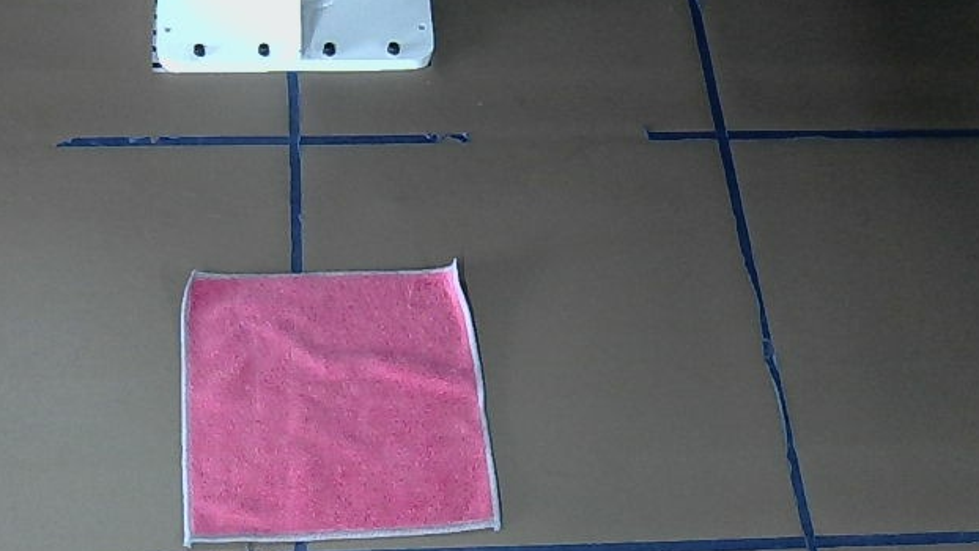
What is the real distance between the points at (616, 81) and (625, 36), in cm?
5.7
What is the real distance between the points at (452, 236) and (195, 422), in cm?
28.3
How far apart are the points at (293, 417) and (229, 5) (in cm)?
43.2
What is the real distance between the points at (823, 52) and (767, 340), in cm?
34.0
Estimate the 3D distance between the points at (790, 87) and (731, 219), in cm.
17.9
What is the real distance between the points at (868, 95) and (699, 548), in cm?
51.4
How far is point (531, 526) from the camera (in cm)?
85.3
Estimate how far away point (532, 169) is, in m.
1.00
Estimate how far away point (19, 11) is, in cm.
104.4
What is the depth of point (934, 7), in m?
1.10
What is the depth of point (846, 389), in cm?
91.7
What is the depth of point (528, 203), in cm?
97.4
